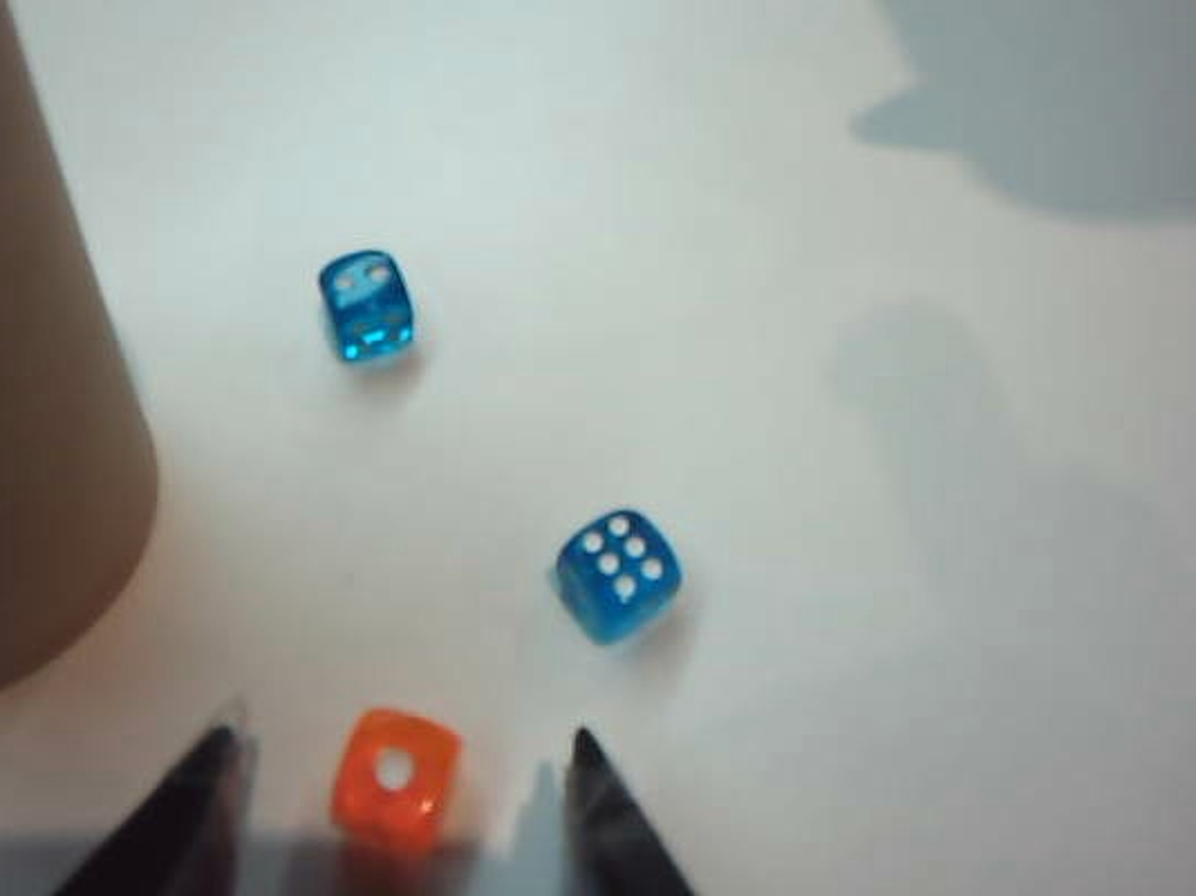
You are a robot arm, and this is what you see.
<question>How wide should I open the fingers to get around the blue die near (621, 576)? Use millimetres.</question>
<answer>Roughly 14 millimetres</answer>
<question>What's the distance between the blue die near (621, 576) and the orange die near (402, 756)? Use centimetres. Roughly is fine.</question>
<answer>Roughly 3 centimetres</answer>
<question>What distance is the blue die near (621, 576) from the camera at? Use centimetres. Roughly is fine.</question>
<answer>Roughly 12 centimetres</answer>
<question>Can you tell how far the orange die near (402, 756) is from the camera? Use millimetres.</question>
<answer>Roughly 113 millimetres</answer>
